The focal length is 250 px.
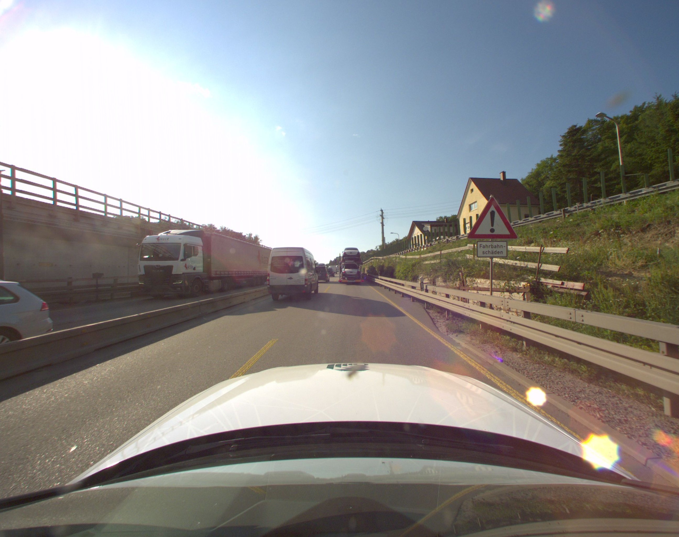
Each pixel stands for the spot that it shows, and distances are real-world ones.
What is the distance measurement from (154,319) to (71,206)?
1349 centimetres

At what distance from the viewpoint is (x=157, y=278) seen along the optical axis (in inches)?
539

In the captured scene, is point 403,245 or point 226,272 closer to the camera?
point 226,272

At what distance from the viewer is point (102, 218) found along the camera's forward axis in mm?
15887

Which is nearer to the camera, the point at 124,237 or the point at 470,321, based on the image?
the point at 470,321

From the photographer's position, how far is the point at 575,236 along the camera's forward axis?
10935mm

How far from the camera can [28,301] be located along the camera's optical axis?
4.59 meters

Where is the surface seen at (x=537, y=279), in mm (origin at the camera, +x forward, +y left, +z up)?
(7172, -5462, -338)

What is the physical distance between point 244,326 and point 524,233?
1536cm

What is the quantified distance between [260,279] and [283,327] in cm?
2064

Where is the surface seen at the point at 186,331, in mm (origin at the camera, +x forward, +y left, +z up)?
(6453, 4017, -1610)

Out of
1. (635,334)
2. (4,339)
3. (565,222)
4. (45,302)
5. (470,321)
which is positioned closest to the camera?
(635,334)

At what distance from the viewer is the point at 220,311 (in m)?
9.78

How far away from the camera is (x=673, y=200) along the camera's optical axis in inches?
344

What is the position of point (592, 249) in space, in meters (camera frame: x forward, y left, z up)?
(7.36, -7.19, 0.50)

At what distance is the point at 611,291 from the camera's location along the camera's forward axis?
594 cm

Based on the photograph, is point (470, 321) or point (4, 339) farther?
point (470, 321)

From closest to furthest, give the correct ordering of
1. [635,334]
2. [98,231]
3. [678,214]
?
1. [635,334]
2. [678,214]
3. [98,231]

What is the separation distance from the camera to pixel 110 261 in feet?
57.0

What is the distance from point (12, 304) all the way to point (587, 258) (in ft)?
42.8

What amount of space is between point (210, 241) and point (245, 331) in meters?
12.2

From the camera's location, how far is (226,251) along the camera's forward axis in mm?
18460

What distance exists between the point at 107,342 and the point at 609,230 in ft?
52.1
